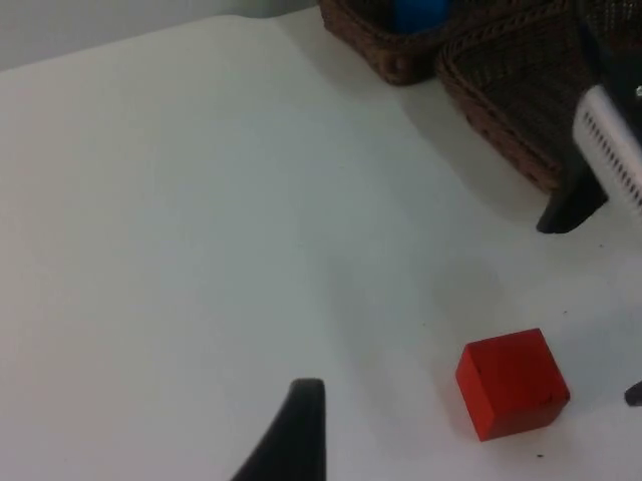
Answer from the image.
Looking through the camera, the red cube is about 37.5 centimetres away.
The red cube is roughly 6.5 centimetres across.
